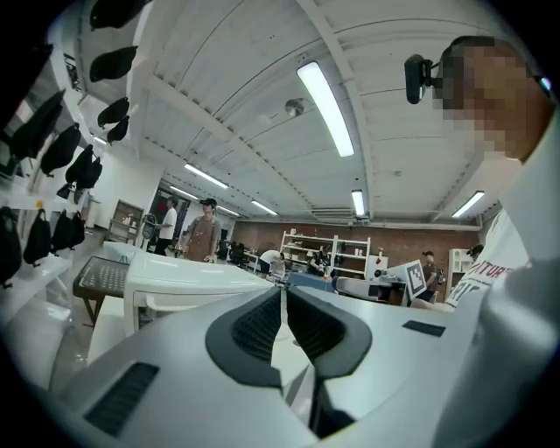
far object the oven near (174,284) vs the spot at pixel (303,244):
The spot at pixel (303,244)
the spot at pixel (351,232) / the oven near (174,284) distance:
445 cm
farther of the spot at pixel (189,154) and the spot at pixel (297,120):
The spot at pixel (189,154)
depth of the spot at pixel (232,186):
426 cm
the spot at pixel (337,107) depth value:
96 cm
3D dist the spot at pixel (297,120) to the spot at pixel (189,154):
283 cm
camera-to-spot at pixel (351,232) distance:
393 cm
